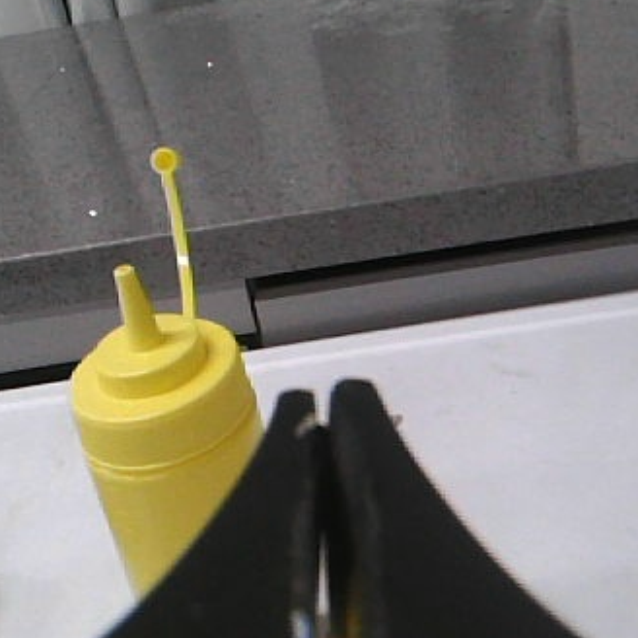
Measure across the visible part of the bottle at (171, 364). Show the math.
Real span ≈ 5.8 cm
Opposite edges: (70, 397), (235, 344)
Apparent span = √((235 - 70)² + (397 - 344)²) = 173 px
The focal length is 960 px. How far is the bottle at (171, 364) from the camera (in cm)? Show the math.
Distance = focal length · real span / apparent span = 960 · 5.8 / 173 = 32.2 cm
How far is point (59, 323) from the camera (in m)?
0.626
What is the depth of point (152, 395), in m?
0.320
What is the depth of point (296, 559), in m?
0.077
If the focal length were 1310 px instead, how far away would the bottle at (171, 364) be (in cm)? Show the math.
Distance = focal length · real span / apparent span = 1310 · 5.8 / 173 = 43.9 cm
